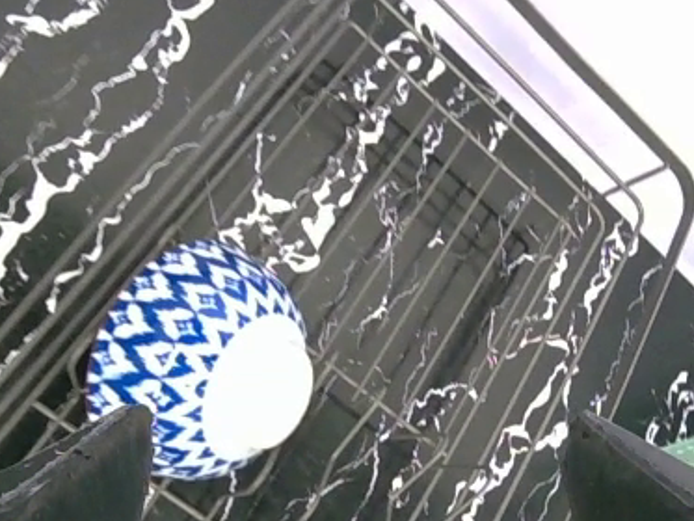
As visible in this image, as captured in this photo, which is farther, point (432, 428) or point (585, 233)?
point (585, 233)

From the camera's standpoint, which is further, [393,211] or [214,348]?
[393,211]

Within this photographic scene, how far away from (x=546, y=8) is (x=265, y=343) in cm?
30.7

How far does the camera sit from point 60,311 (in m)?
0.385

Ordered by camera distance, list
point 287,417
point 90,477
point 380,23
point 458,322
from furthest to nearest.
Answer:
point 380,23, point 458,322, point 287,417, point 90,477

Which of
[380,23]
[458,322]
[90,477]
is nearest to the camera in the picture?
[90,477]

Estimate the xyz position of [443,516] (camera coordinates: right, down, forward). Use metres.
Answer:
(0.061, 0.161, 0.444)

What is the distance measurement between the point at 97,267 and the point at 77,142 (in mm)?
72

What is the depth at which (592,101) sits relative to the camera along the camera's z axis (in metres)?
0.515

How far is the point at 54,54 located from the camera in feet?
1.381

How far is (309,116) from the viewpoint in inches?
18.85

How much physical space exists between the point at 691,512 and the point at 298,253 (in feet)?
1.215

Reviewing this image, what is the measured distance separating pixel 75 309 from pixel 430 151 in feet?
0.842

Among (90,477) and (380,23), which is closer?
(90,477)

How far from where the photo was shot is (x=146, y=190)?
0.422 meters

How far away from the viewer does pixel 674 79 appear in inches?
18.49

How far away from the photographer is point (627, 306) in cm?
55.1

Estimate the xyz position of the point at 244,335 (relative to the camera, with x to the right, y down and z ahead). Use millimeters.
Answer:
(-43, 32, 308)

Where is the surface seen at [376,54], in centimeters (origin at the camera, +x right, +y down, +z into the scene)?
(2.1, -13.9, 51.3)

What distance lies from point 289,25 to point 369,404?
0.822 feet

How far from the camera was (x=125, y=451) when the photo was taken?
0.133 metres

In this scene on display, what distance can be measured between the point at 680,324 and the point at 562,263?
0.398ft

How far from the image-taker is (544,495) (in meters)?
0.478
